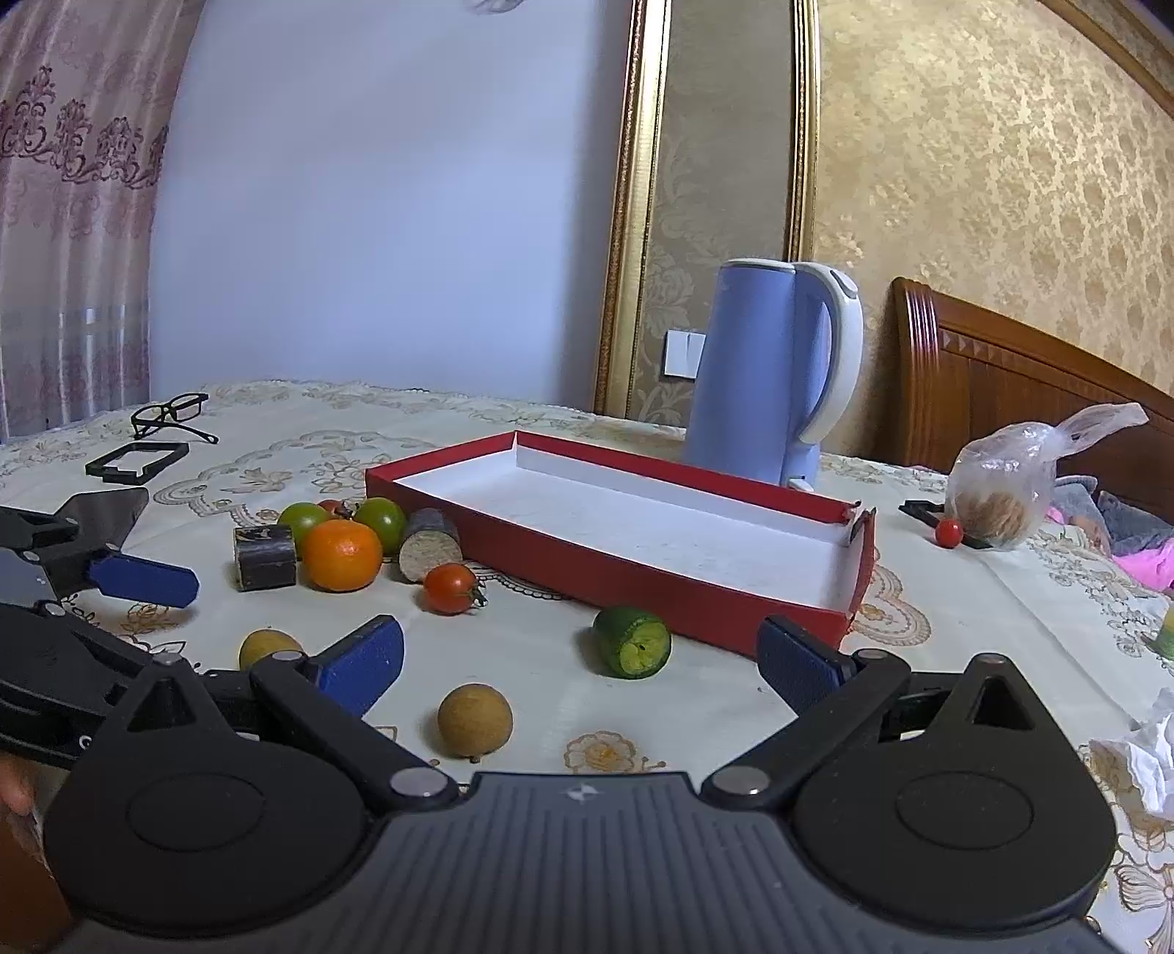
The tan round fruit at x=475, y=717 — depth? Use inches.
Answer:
7
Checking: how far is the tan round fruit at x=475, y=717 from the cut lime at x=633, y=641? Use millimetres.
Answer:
81
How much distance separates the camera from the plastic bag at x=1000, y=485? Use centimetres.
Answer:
39
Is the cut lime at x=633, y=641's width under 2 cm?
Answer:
nope
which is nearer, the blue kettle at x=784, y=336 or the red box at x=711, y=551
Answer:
red box
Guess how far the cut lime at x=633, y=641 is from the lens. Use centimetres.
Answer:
23
